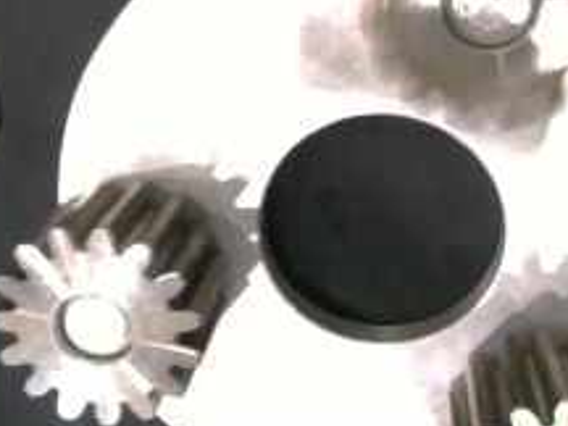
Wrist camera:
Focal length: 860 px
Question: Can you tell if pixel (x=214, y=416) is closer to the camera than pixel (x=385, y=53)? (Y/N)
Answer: N

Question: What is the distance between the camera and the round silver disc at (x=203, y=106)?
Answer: 17.2 centimeters

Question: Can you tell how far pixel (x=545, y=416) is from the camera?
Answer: 16.5 centimeters

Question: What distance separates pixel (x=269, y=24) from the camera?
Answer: 16.5 centimeters

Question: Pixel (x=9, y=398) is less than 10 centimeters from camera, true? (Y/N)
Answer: N

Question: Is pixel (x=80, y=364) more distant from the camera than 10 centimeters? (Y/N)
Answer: Y

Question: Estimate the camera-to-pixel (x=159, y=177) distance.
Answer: 17.8 centimeters

